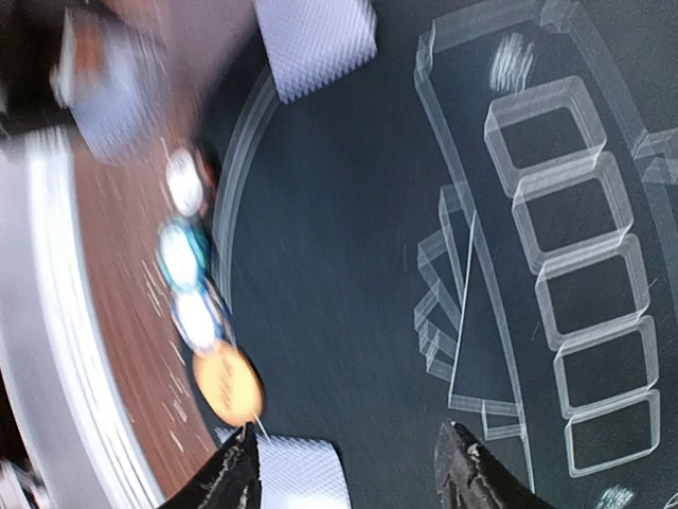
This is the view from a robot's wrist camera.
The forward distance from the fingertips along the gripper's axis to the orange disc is nine centimetres.
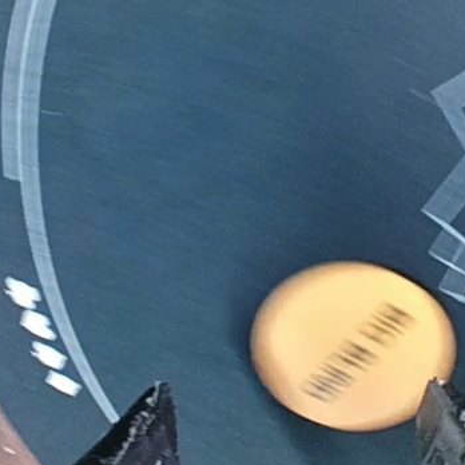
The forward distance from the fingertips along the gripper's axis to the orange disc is two centimetres.
